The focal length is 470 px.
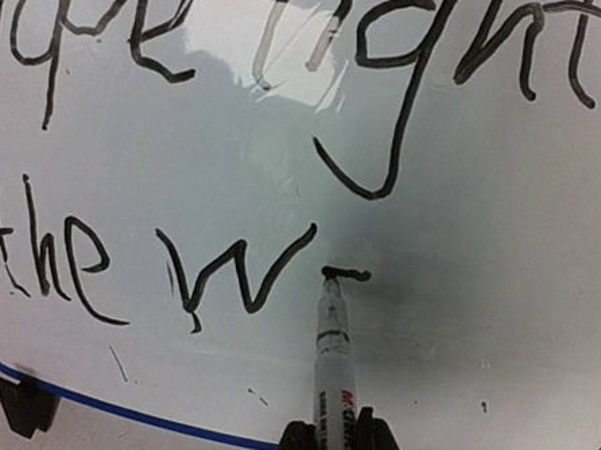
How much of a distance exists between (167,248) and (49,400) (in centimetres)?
12.1

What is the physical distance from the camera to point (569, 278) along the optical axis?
13.2 cm

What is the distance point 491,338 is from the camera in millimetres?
145

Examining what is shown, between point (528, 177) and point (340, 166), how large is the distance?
5.5 cm

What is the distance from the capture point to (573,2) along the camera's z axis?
10.0cm

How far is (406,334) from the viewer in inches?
5.80

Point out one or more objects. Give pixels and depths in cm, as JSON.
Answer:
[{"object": "whiteboard", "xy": [546, 287], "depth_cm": 13.4}, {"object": "marker", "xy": [334, 348], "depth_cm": 11.5}]

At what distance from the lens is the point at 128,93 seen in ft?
0.415

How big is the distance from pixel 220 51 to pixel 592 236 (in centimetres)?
12.4

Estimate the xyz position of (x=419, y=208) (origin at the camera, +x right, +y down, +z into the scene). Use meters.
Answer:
(0.034, -0.005, 0.129)

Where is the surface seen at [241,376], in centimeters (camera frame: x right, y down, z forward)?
(-2.2, 5.5, 16.2)

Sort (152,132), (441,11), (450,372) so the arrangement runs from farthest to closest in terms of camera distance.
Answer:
1. (450,372)
2. (152,132)
3. (441,11)

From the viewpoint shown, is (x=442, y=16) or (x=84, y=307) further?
(x=84, y=307)

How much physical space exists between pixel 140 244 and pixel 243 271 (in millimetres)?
35

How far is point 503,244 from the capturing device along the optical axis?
13.0 cm

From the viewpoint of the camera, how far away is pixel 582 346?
0.465ft

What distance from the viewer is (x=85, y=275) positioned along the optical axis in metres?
0.154
